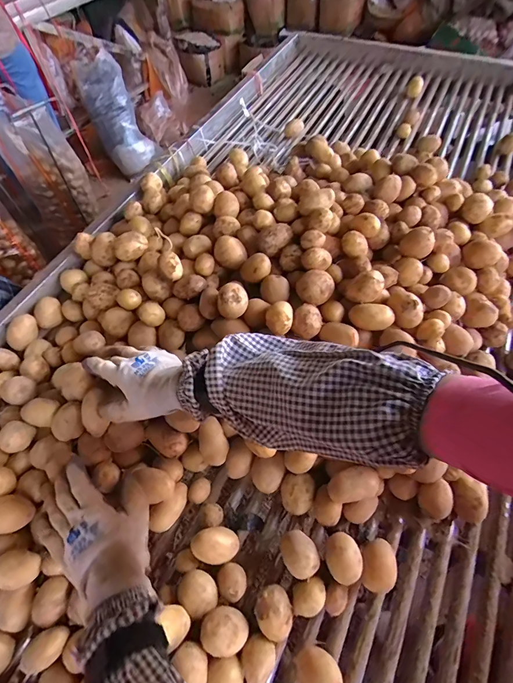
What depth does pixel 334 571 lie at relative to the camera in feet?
1.387

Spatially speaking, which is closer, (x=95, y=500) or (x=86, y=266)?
(x=95, y=500)

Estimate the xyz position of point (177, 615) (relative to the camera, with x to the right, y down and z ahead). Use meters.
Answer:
(-0.090, 0.313, 0.392)

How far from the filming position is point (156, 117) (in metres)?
2.020

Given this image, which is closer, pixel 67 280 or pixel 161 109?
pixel 67 280

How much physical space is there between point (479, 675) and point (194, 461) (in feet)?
1.368

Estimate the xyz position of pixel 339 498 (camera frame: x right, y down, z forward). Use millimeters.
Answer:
(107, 202, 440)

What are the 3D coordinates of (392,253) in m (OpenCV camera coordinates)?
(0.235, -0.152, 0.595)

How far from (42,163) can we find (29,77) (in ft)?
1.456

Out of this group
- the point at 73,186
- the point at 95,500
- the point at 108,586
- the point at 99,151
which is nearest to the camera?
the point at 108,586

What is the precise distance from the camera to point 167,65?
2039 mm

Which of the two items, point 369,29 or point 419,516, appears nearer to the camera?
point 419,516

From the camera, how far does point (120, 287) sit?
0.620 metres

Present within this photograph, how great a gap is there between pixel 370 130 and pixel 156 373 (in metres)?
0.853

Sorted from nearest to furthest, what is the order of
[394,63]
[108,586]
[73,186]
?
[108,586] → [394,63] → [73,186]

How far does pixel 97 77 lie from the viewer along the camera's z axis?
1.831 m

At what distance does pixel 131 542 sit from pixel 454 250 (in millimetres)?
627

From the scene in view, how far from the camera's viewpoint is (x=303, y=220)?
22.92 inches

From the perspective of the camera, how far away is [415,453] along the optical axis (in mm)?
264

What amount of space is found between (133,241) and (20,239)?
1.304 m

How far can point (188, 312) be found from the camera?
1.797 feet

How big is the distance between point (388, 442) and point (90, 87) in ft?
7.798

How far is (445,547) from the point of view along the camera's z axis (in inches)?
17.78
